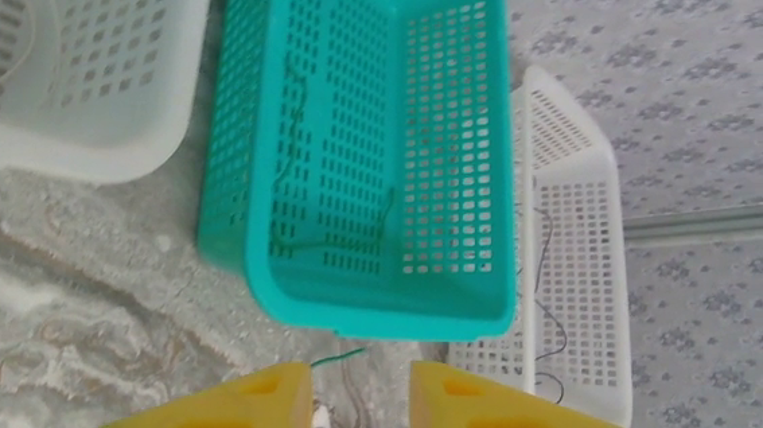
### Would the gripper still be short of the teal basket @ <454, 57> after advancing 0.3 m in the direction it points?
Yes.

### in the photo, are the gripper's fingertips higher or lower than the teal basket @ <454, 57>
Lower.

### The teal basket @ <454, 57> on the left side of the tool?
No.

